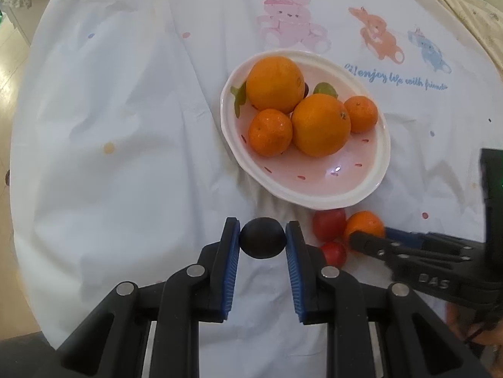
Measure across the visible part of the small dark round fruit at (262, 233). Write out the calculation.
Physical size ≈ 2.1 cm
Edges: (262, 217), (262, 259)
Apparent size = 259 − 217 = 42 px
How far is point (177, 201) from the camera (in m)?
0.183
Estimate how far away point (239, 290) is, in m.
0.180
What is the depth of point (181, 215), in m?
0.180
